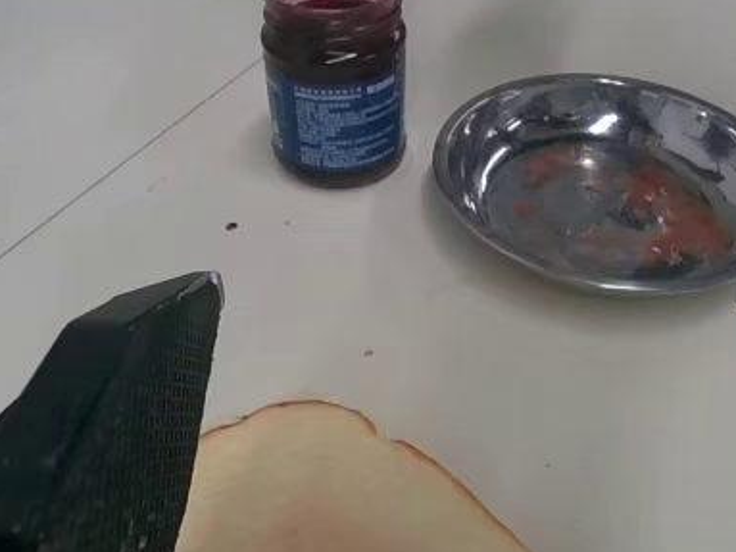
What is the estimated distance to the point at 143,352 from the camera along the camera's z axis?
0.254 feet

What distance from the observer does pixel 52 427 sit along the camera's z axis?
6.5 cm

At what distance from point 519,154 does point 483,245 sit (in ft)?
0.186

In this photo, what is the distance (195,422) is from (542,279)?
202 mm

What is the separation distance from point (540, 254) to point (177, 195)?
15.2 centimetres

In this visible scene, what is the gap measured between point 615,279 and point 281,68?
14.5 centimetres

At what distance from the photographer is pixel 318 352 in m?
0.256

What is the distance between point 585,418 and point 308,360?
90mm

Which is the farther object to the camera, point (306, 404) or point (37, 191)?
point (37, 191)

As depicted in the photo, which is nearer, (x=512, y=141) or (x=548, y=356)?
(x=548, y=356)

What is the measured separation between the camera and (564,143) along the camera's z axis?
0.330 metres

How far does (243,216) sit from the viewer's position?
310mm

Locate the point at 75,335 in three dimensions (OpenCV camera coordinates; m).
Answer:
(-0.029, 0.006, 0.077)

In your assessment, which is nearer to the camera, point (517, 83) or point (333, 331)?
point (333, 331)

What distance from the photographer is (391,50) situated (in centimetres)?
28.5

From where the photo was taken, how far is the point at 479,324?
0.862ft

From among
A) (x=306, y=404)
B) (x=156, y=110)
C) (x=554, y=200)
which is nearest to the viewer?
(x=306, y=404)

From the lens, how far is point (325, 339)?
261 millimetres

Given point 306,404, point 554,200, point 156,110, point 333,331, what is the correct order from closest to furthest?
point 306,404
point 333,331
point 554,200
point 156,110

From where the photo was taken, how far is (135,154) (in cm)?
34.3

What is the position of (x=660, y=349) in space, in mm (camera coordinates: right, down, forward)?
(99, 25, 252)

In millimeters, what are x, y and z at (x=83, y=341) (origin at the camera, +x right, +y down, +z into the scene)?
(-28, 6, 76)

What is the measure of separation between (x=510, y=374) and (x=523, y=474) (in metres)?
0.037
